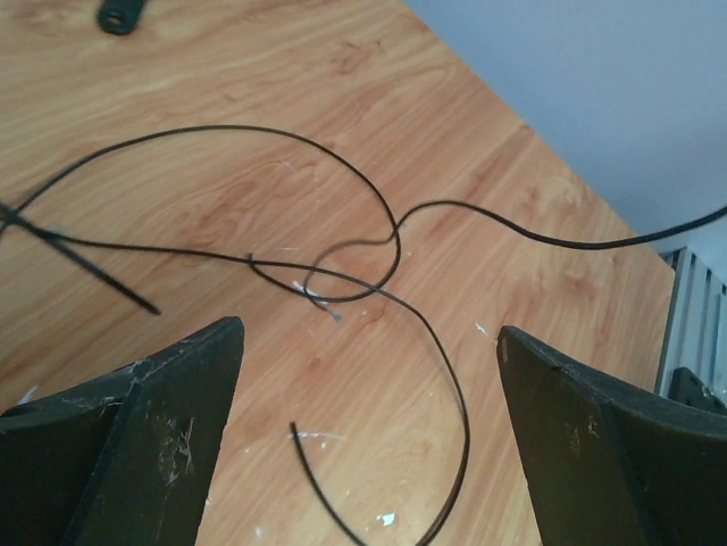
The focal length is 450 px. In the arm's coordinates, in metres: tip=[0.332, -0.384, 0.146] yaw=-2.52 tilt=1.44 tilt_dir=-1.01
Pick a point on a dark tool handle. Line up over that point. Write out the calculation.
Dark tool handle: pixel (117, 16)
Where the gripper would land: (276, 417)
Gap right in the image: about -0.157 m
Gap up in the image: about 0.258 m
Image right, in the arm's axes = (cos(yaw), sin(yaw)) = (cos(-2.52), sin(-2.52)) = (-0.813, -0.582)
Image up, in the arm's axes = (-sin(yaw), cos(yaw)) = (0.582, -0.813)
Move = gap right * image right + gap up * image up = -0.157 * (-0.813, -0.582) + 0.258 * (0.582, -0.813) = (0.278, -0.118) m
New position = tip + move = (0.332, -0.384) + (0.278, -0.118) = (0.610, -0.502) m
Distance to move = sqrt(0.278^2 + (-0.118)^2) = 0.302 m
Already lined up (within 0.02 m)? 0.302 >= 0.02, so no
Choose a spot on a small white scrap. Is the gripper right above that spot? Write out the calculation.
Small white scrap: pixel (387, 518)
Where the gripper would land: (276, 417)
Gap right in the image: about 0.074 m
Gap up in the image: about -0.047 m
Image right, in the arm's axes = (cos(yaw), sin(yaw)) = (cos(-2.52), sin(-2.52)) = (-0.813, -0.582)
Image up, in the arm's axes = (-sin(yaw), cos(yaw)) = (0.582, -0.813)
Move = gap right * image right + gap up * image up = 0.074 * (-0.813, -0.582) + (-0.047) * (0.582, -0.813) = (-0.088, -0.005) m
New position = tip + move = (0.332, -0.384) + (-0.088, -0.005) = (0.244, -0.389) m
Distance to move = sqrt((-0.088)^2 + (-0.005)^2) = 0.088 m
Lined up (within 0.02 m)? 0.088 >= 0.02, so no
